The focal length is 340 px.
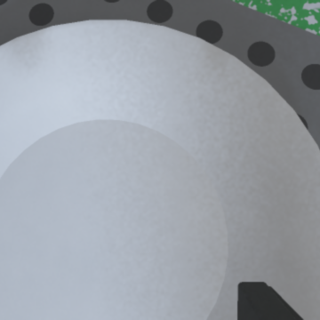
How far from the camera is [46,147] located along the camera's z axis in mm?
186

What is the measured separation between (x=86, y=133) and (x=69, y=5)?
0.084m

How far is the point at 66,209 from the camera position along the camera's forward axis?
0.179 meters

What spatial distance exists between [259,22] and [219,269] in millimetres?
142

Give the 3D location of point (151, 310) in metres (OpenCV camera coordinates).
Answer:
(-0.004, 0.075, 0.170)

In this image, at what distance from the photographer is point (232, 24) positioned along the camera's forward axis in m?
0.205

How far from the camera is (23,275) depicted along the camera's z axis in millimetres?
172

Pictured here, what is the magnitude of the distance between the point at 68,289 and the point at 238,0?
19.1cm

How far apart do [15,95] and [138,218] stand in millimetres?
94

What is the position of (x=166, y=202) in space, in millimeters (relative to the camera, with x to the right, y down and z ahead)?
(3, 23, 180)

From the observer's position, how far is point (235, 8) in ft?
0.680

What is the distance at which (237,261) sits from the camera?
0.173 m

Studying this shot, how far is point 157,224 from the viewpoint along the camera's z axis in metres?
0.178

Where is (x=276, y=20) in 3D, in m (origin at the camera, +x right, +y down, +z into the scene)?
(0.068, -0.082, 0.206)

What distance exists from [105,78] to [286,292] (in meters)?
0.139

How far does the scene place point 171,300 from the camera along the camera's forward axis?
0.560 ft

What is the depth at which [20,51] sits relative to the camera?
0.177m
